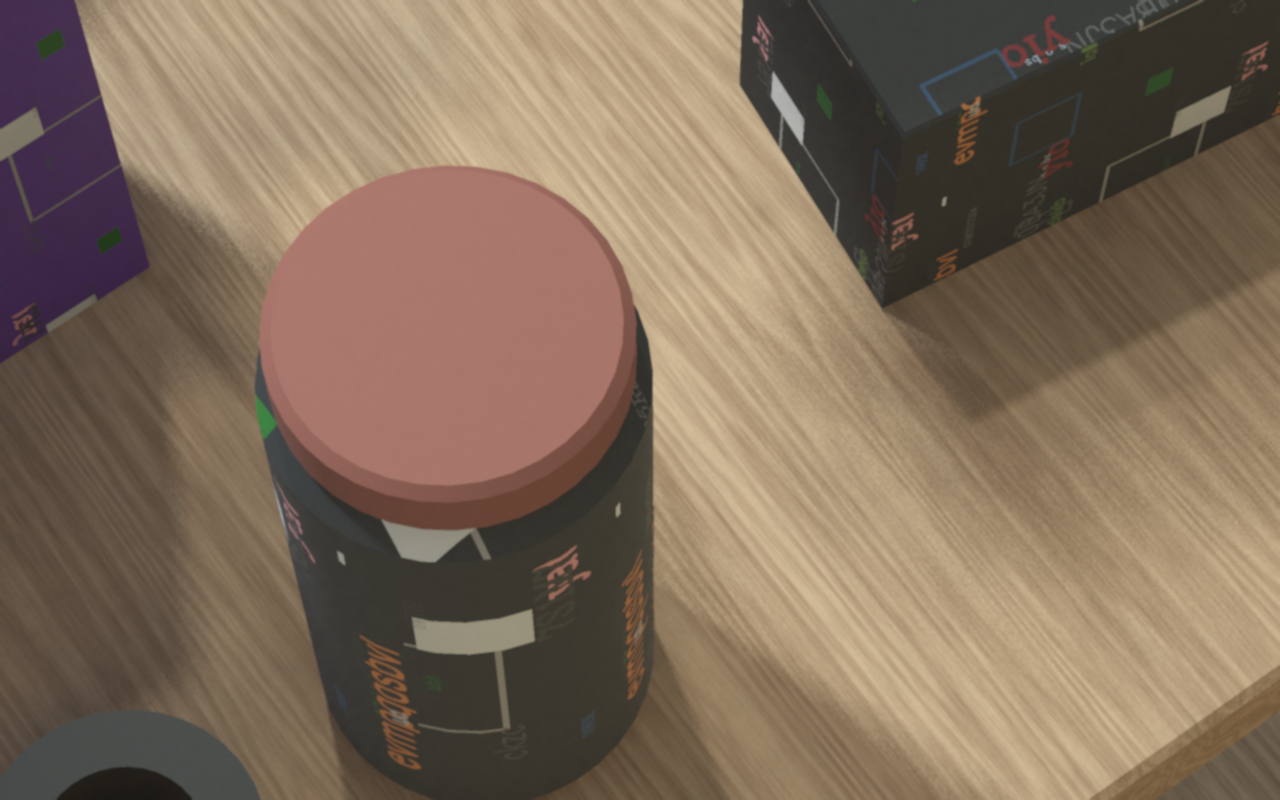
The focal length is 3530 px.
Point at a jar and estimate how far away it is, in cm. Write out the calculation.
Pixel: (465, 478)
Opposite edges: (273, 484), (653, 480)
Apparent span = sqrt((653 - 273)**2 + (484 - 480)**2) = 380 px
Actual span ~ 6.4 cm
Distance = focal length * actual span / apparent span = 3530 * 6.4 / 380 = 59.5 cm
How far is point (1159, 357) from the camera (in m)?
0.72
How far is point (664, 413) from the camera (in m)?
0.71
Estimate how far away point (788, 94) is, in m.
0.72
